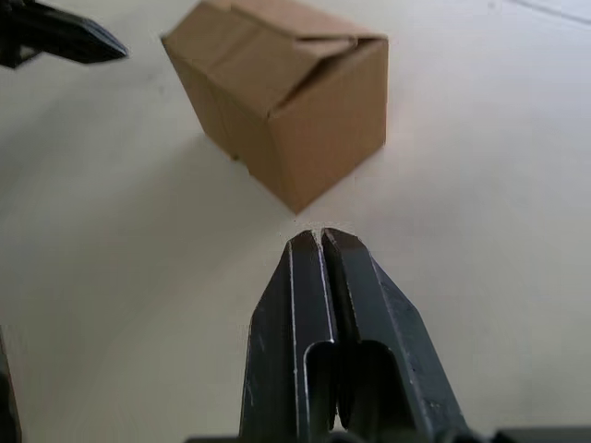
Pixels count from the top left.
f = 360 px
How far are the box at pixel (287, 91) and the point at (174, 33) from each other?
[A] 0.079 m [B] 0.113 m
B
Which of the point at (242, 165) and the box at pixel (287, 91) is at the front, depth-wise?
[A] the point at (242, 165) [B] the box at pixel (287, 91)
B
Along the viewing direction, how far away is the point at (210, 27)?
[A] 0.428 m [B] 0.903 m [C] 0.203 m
C
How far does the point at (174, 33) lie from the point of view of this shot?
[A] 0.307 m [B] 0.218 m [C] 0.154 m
B
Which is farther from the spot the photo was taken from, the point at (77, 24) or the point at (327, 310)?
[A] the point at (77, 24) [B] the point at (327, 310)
A
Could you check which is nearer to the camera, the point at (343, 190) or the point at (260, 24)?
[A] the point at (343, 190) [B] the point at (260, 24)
B
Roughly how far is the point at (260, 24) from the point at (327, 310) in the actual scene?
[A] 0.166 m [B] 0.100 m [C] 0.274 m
A
